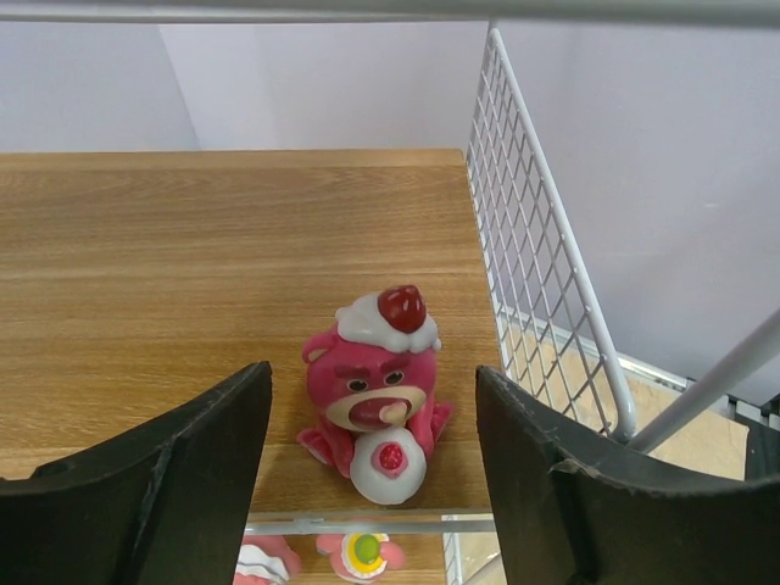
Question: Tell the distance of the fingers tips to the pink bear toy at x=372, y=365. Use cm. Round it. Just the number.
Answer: 3

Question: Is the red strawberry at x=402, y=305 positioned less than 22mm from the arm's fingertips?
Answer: no

